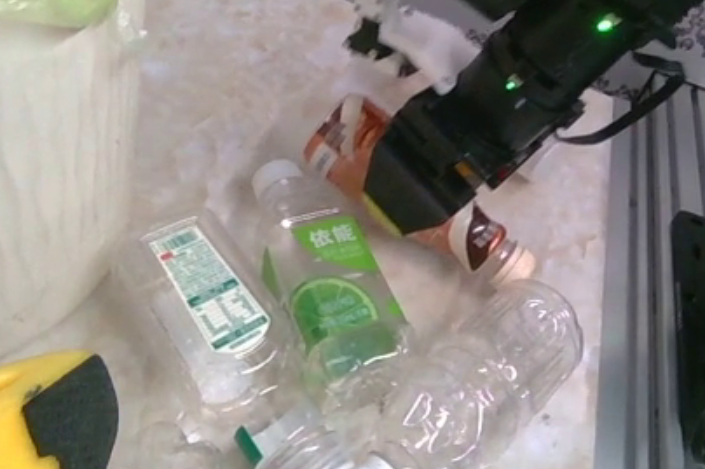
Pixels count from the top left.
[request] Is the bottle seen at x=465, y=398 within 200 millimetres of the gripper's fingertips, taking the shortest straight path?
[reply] No
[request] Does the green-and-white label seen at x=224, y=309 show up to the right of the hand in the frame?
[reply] No
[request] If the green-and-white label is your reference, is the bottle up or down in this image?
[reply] down
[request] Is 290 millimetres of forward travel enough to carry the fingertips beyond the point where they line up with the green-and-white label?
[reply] Yes
